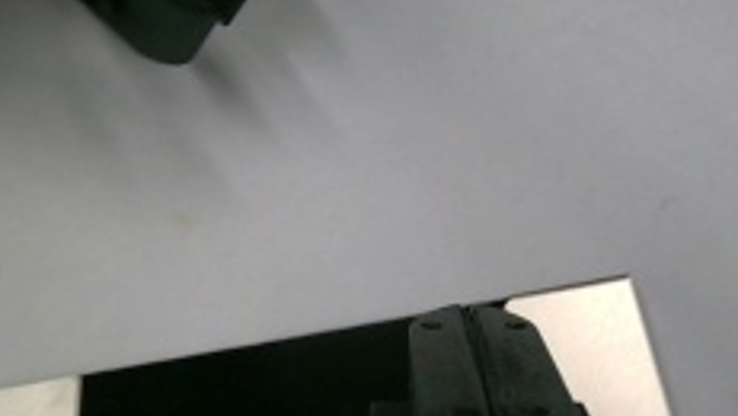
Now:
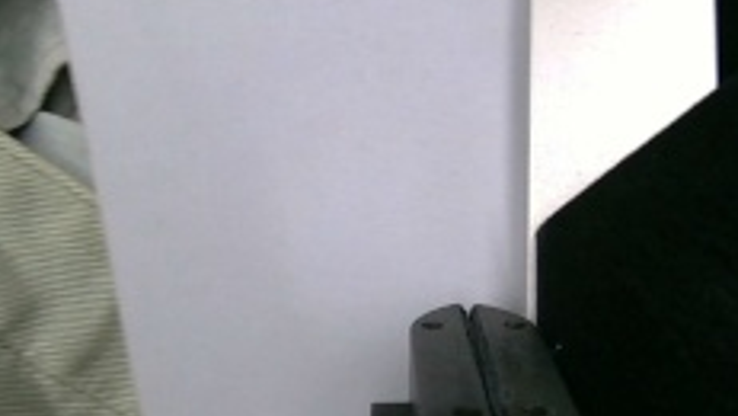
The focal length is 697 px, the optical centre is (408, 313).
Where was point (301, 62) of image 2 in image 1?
out of view
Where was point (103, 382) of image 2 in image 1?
out of view
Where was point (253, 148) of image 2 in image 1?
out of view
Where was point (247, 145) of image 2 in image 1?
out of view
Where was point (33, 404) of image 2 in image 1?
out of view
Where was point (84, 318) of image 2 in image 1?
out of view
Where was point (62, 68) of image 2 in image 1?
out of view
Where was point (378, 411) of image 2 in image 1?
on the gripper
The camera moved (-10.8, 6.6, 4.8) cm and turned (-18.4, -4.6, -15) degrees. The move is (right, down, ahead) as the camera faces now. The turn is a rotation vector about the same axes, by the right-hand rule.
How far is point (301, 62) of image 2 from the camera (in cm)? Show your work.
In image 1: out of view, so can't triangulate
Depth by eye ≈ 12.0 cm
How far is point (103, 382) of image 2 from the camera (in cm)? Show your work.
In image 1: out of view, so can't triangulate
Depth by eye ≈ 16.7 cm
